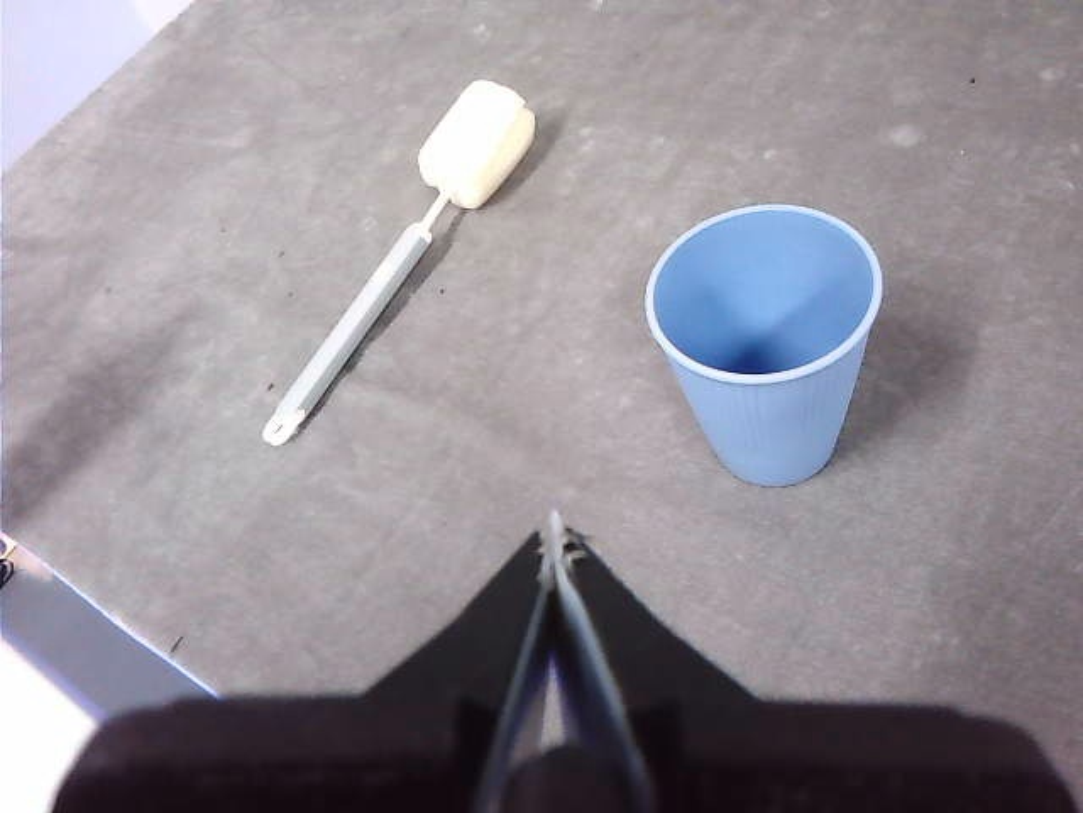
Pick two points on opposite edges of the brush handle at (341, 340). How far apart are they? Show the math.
Actual span ≈ 16.8 cm
Edge pixels: (269, 441), (424, 227)
Span in the image = √((424 - 269)² + (441 - 227)²) = 264 px
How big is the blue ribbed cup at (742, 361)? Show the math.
Actual span ≈ 10.7 cm
Edge pixels: (715, 451), (791, 205)
Span in the image = √((791 - 715)² + (451 - 205)²) = 257 px
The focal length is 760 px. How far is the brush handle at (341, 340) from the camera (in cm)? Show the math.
Distance from the camera = focal length · actual span / span in the image = 760 · 16.8 / 264 = 48.4 cm
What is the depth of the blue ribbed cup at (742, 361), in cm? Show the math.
Distance from the camera = focal length · actual span / span in the image = 760 · 10.7 / 257 = 31.6 cm
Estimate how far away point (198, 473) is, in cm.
45.7
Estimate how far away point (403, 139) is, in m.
0.584
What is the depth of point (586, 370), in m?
0.417
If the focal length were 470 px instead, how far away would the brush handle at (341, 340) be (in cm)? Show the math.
Distance from the camera = focal length · actual span / span in the image = 470 · 16.8 / 264 = 29.9 cm
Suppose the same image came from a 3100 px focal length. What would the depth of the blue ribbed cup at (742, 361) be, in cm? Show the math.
Distance from the camera = focal length · actual span / span in the image = 3100 · 10.7 / 257 = 129.1 cm
